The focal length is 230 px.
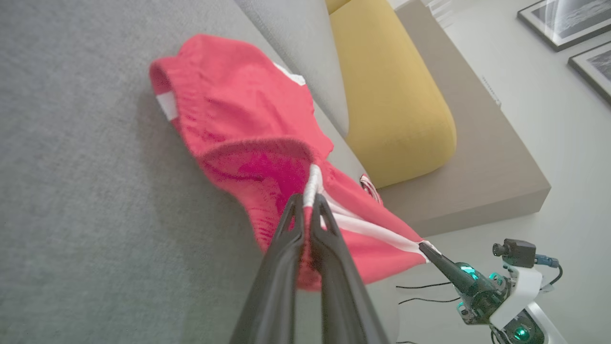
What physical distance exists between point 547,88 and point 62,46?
1664 millimetres

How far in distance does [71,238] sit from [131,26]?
148mm

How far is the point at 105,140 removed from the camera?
12.9cm

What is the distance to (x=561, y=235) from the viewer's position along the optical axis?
832 millimetres

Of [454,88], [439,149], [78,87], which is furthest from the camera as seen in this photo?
[454,88]

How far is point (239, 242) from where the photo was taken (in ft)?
0.632

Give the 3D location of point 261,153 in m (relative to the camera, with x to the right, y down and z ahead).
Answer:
(-0.028, -0.018, 0.148)

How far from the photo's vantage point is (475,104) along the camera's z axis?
98.9 centimetres

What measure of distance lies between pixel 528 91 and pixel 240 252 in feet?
5.162

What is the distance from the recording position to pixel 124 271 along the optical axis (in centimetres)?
12.4

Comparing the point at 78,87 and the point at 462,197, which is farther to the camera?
the point at 462,197

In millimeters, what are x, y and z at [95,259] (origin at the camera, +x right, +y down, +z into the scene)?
(-106, 39, 114)

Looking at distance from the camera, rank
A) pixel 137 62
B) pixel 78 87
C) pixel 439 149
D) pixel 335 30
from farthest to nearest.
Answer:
pixel 335 30 → pixel 439 149 → pixel 137 62 → pixel 78 87

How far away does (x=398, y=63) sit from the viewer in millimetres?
944

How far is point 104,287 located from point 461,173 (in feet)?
3.523

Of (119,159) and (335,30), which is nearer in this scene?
(119,159)

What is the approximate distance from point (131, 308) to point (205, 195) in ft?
0.268

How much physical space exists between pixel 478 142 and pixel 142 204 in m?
1.125

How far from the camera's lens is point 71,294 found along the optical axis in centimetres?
10.3

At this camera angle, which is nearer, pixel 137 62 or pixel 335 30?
pixel 137 62

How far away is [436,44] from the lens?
1264 mm

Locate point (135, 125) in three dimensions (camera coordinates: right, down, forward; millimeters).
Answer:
(-107, -36, 145)

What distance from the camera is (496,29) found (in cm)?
135.7
